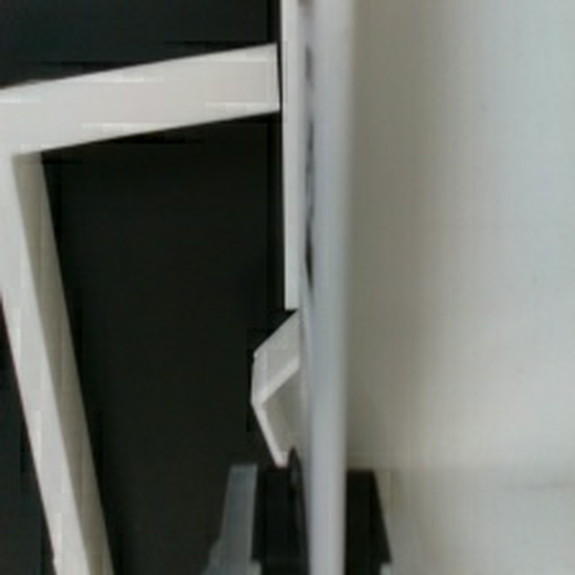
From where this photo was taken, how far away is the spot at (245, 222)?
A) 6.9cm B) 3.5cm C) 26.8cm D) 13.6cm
C) 26.8cm
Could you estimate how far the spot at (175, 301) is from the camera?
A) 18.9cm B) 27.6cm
B) 27.6cm
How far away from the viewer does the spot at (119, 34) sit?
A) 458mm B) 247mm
B) 247mm
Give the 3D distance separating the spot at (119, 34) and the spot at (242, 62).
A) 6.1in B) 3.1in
B) 3.1in
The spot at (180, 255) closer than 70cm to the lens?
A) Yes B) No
A) Yes
